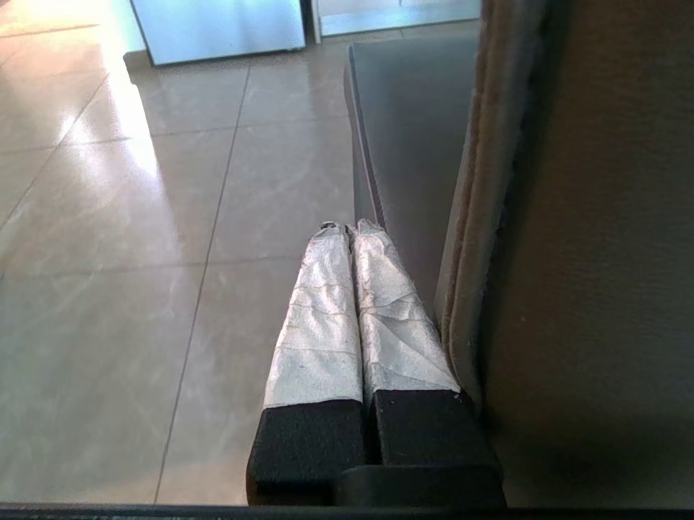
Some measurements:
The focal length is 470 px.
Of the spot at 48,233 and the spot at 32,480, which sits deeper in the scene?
the spot at 48,233
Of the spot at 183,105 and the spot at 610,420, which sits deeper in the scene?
the spot at 183,105
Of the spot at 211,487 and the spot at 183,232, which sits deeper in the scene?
the spot at 183,232
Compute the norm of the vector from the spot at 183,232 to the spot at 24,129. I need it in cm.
about 94.9 centimeters
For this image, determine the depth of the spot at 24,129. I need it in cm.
about 158.0 centimeters
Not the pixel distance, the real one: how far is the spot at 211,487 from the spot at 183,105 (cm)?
about 134.2 centimeters
